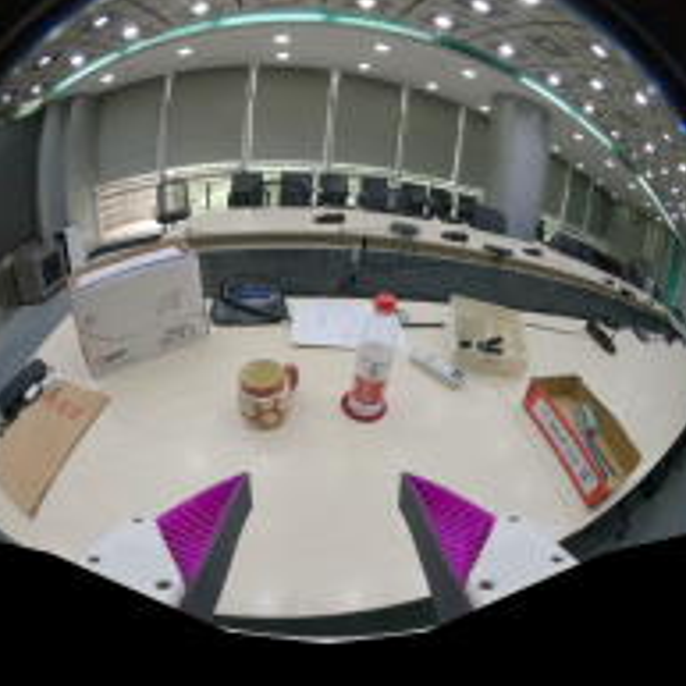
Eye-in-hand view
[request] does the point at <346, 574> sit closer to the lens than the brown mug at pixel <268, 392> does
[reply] Yes.
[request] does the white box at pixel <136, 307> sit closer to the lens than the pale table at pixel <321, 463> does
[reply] No.
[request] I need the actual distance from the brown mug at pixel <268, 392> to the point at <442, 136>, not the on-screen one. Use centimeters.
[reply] Approximately 638.2 cm.
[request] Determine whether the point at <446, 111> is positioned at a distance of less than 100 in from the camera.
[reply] No.
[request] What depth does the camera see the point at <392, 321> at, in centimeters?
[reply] Approximately 47.7 cm.
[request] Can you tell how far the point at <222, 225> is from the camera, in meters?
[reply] Approximately 1.820 m.
